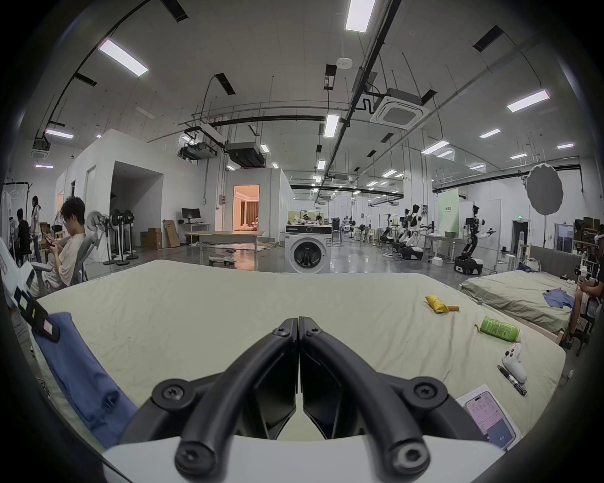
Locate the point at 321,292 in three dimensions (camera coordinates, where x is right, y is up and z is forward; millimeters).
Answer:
(86, -230, 795)

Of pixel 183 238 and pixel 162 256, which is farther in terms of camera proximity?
pixel 183 238

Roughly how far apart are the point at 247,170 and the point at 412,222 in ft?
21.14

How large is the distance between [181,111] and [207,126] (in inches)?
126.72

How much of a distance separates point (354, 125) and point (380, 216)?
4.36 m

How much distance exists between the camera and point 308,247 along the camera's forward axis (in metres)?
2.38

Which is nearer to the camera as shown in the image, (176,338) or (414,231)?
(176,338)

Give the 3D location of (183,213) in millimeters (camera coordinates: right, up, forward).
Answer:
(-3897, 935, 5025)

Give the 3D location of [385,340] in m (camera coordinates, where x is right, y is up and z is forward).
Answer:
(0.235, -0.278, 0.419)

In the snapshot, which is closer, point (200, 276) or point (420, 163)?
point (200, 276)

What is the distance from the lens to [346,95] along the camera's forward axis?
14.814ft

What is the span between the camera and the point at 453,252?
3.92 m

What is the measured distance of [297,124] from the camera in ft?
22.38

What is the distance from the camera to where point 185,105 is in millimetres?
4434

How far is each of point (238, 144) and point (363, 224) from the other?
6.29m

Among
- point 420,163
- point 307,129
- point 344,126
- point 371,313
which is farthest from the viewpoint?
point 307,129

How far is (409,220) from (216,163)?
7149mm

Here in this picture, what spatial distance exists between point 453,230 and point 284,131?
7.98 metres

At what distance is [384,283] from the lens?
2.950 ft

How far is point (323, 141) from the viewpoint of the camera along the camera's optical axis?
27.223 ft

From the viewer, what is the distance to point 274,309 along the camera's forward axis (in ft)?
2.01

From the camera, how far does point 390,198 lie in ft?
26.50

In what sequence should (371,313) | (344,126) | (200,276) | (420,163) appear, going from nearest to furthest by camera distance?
(371,313) < (200,276) < (344,126) < (420,163)
